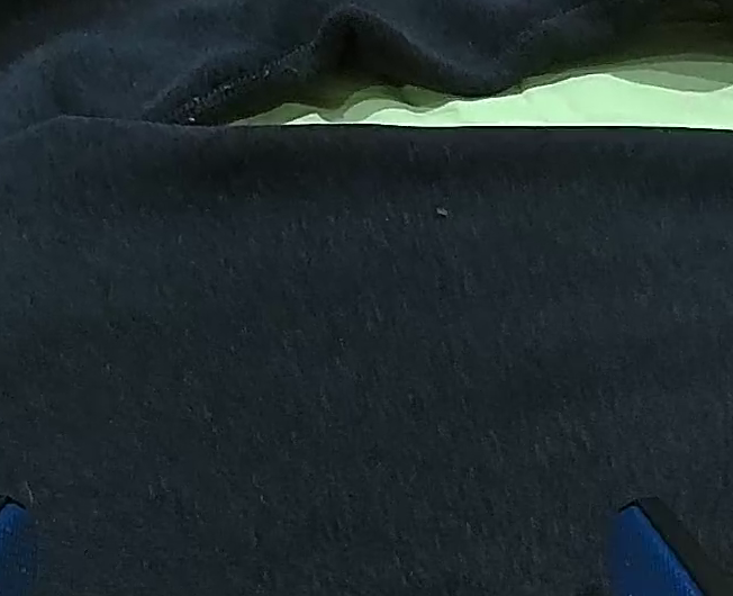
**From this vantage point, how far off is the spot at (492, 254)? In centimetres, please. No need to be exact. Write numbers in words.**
seventeen centimetres

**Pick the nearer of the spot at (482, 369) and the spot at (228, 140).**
the spot at (482, 369)

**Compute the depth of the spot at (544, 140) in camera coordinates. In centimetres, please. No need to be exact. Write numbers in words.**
nineteen centimetres

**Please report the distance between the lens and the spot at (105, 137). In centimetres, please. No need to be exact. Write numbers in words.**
nineteen centimetres

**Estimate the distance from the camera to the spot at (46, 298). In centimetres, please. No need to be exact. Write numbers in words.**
sixteen centimetres

